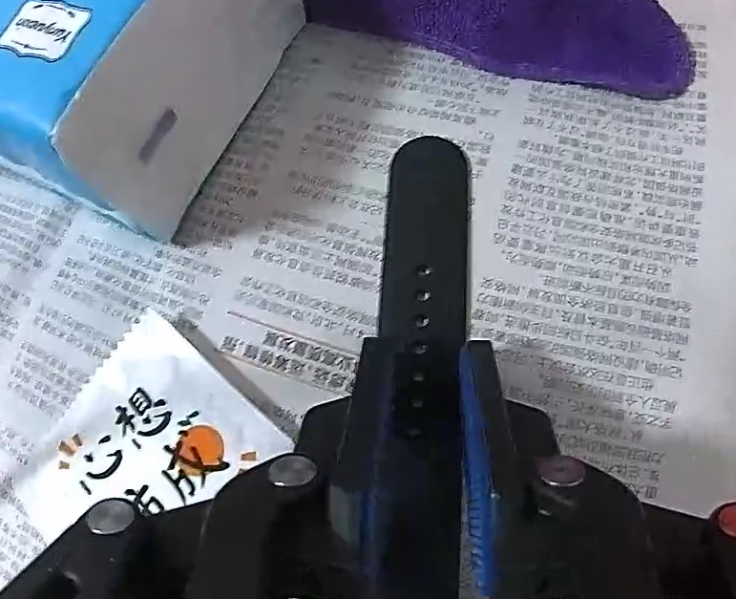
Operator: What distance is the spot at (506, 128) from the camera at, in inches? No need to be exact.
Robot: 6 in
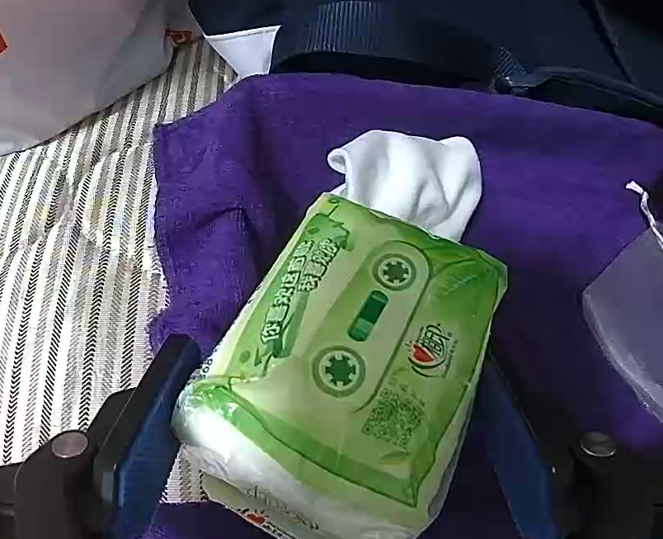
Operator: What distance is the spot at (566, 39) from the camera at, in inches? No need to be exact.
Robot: 11 in
